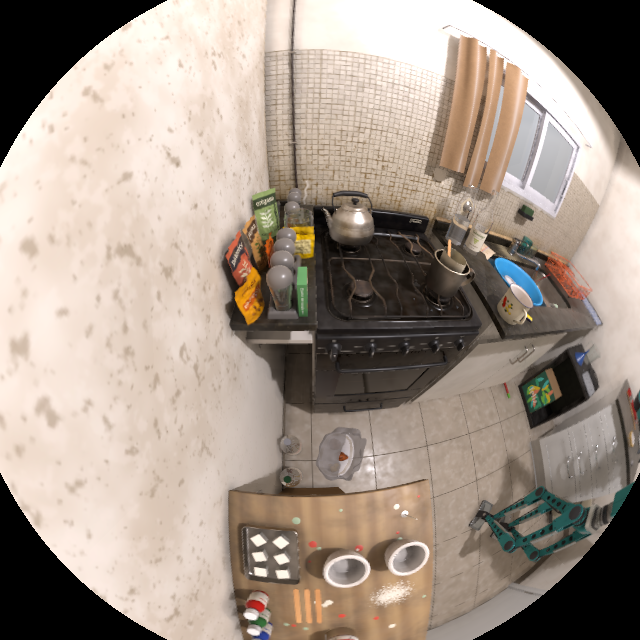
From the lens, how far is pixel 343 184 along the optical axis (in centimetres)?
73.4

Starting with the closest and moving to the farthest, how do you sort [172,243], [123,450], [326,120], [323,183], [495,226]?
[123,450] → [172,243] → [326,120] → [323,183] → [495,226]

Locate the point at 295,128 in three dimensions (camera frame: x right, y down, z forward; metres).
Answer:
(-0.088, -0.684, 0.543)

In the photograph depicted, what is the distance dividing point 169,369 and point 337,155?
0.84 meters

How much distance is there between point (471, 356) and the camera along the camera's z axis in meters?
0.70

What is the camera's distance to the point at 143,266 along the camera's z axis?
155mm

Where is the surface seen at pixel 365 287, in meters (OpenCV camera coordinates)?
(0.126, -0.090, 0.578)

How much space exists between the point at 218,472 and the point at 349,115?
1053 mm

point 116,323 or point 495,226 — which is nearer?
point 116,323

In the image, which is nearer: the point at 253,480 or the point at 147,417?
the point at 147,417

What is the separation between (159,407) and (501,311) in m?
0.84

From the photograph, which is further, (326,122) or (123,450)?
(326,122)

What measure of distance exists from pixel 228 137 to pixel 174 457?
537mm

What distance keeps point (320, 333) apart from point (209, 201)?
37.3cm

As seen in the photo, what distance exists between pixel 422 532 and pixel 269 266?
702 mm

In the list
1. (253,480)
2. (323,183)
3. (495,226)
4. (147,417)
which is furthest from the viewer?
(495,226)

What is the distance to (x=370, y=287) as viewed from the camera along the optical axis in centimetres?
57.9

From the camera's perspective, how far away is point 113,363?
11.5 cm

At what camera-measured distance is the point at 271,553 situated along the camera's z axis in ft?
0.70

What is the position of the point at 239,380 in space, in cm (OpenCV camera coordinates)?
(-18.5, 13.9, 45.5)

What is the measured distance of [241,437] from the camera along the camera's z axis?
1.386 ft

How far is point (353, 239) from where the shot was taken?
0.64 m

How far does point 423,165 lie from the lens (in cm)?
63.9
